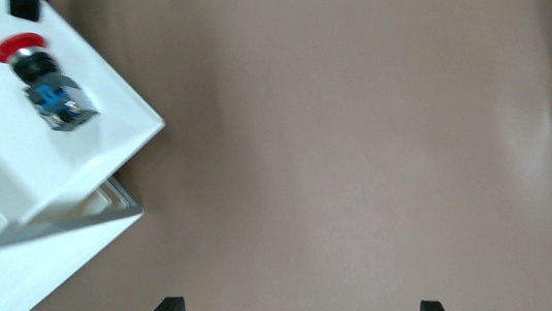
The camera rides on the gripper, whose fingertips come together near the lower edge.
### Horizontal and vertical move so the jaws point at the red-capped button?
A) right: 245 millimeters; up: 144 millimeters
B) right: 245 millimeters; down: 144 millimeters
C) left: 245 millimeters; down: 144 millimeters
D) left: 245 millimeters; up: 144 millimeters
D)

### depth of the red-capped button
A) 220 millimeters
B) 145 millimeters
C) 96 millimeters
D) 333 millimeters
D)

